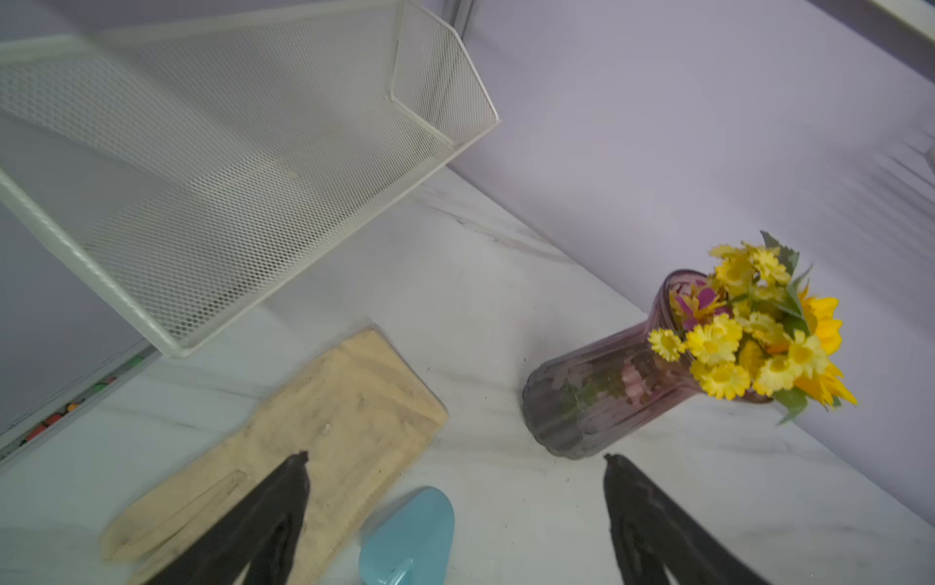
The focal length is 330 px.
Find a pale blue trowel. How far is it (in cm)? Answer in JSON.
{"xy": [404, 555], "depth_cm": 25.8}
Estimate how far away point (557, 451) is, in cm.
35.6
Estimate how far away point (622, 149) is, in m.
0.459
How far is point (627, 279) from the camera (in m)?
0.559
